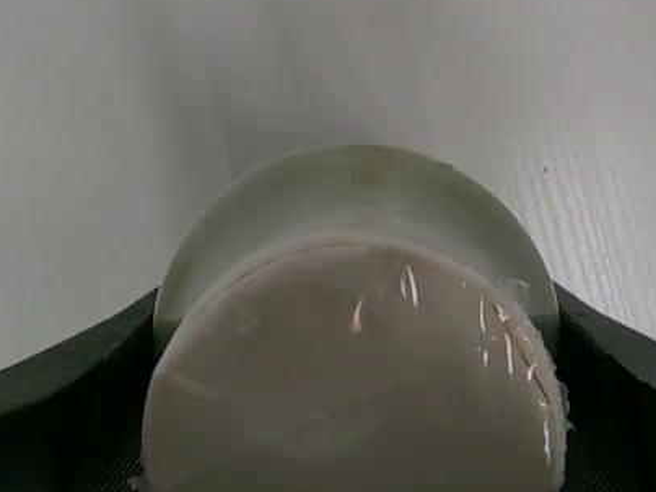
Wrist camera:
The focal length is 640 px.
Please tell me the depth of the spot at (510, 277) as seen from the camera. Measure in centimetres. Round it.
Somewhere near 11 centimetres.
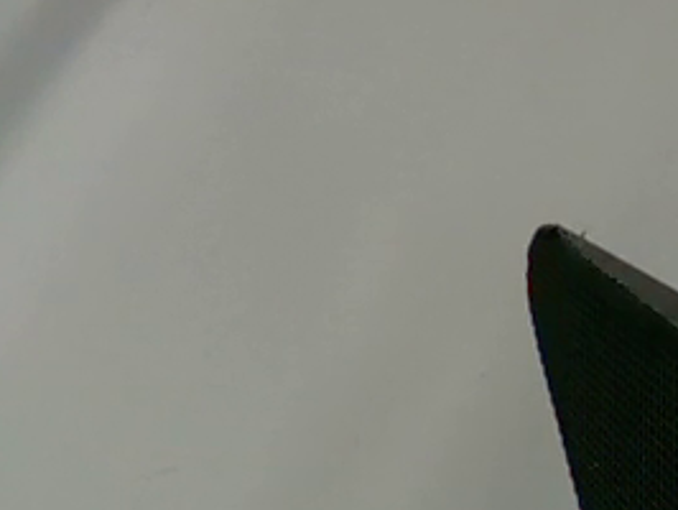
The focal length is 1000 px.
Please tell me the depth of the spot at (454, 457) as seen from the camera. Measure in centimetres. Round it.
Somewhere near 43 centimetres.
